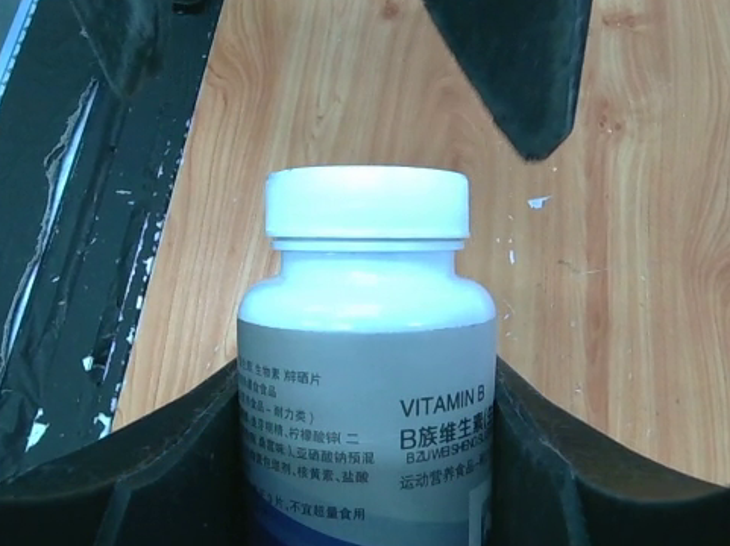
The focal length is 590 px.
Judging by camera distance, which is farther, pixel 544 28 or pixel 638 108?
pixel 638 108

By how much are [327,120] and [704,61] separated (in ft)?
0.910

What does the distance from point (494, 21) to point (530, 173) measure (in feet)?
0.803

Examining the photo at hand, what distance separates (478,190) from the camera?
37.5 centimetres

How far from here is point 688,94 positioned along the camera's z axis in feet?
1.327

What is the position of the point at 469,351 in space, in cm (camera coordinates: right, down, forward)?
(1.8, 1.3, 9.9)

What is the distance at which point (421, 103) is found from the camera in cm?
39.5

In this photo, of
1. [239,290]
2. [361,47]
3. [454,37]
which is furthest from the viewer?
[361,47]

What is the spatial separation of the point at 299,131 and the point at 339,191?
0.990 ft

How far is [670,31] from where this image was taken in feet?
1.388

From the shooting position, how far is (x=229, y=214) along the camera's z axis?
36.5 cm

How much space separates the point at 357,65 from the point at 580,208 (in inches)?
6.96

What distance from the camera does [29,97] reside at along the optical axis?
0.384m

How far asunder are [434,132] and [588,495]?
34.9 cm

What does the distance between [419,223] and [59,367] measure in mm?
299

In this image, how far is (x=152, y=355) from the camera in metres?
0.335

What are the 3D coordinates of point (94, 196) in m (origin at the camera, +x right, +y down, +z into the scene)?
(-0.163, -0.046, 0.366)

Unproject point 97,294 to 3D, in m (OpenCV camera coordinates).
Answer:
(-0.153, 0.013, 0.346)

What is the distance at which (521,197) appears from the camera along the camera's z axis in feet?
1.226

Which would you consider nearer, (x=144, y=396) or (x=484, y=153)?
(x=144, y=396)

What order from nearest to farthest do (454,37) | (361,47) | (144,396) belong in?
1. (454,37)
2. (144,396)
3. (361,47)

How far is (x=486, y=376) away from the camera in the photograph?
104 millimetres

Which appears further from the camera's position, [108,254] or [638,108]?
[638,108]
